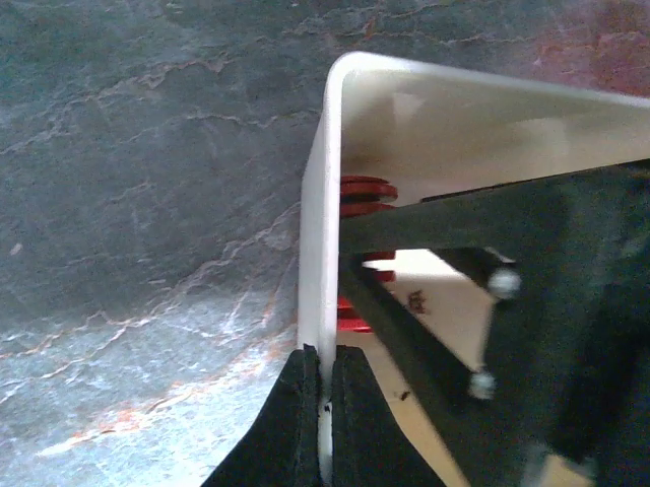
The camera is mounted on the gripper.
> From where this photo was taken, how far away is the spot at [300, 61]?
Around 16.0 cm.
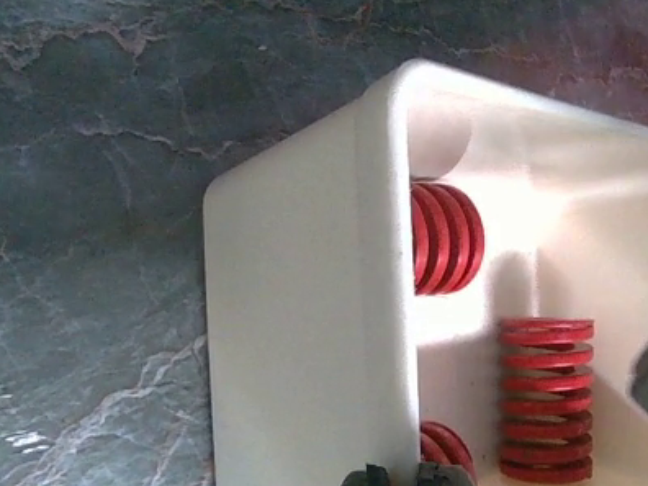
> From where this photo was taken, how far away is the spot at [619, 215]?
Around 20.0 cm.
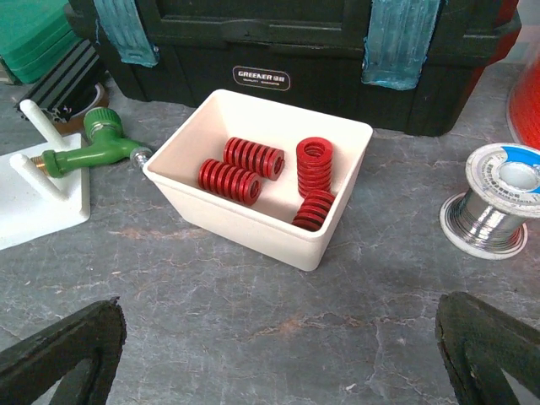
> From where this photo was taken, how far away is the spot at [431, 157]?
Around 31.6 cm.
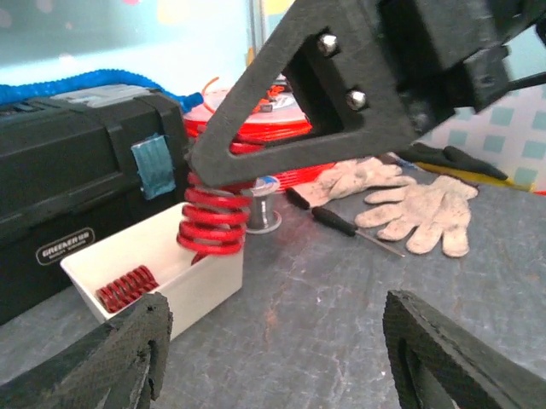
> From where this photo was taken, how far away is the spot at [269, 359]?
Around 29.7 cm.
